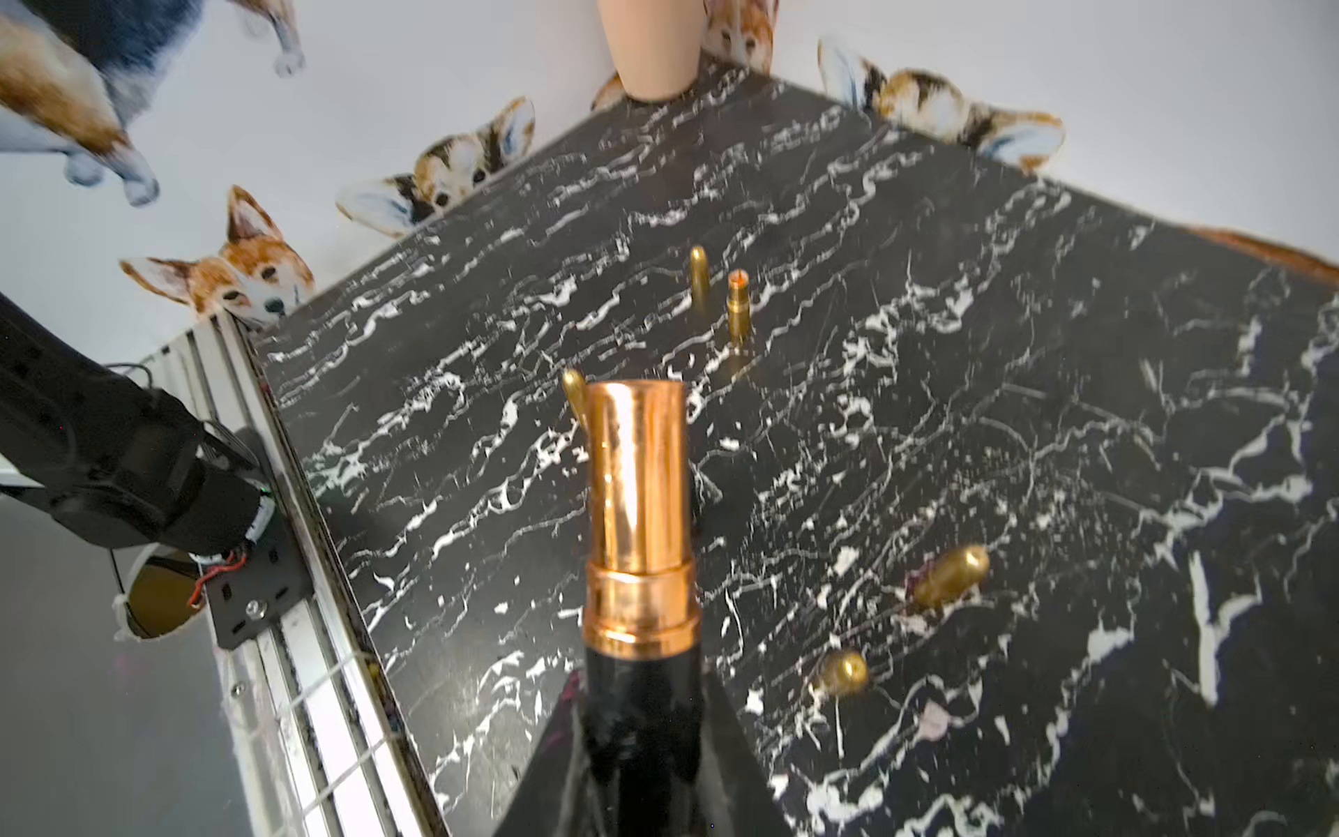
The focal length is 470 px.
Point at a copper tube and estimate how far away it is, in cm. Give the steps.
Location: (644, 614)
Edges: (593, 520), (689, 520)
Size in the image = 689 − 593 = 96 px
Physical size ≈ 1.4 cm
Distance from the camera = focal length × physical size / size in the image = 470 × 1.4 / 96 = 6.9 cm
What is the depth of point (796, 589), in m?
0.308
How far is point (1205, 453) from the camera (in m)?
0.309
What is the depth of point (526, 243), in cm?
53.8
